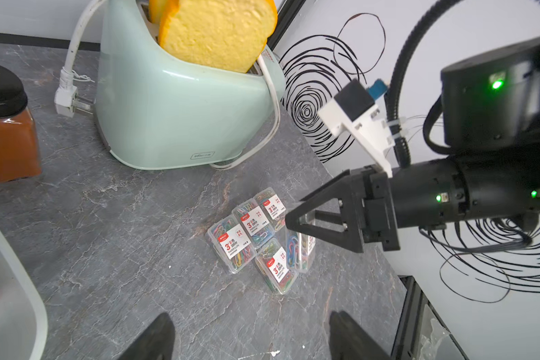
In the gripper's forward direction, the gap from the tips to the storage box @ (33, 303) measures 50 millimetres.
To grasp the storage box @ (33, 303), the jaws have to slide left.
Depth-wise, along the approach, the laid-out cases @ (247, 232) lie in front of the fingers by 227 millimetres.
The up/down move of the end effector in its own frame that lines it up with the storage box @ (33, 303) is 52 millimetres down.
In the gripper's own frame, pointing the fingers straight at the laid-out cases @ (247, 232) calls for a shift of 5 millimetres to the left and 123 millimetres down.
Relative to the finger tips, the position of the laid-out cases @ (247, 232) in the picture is higher.
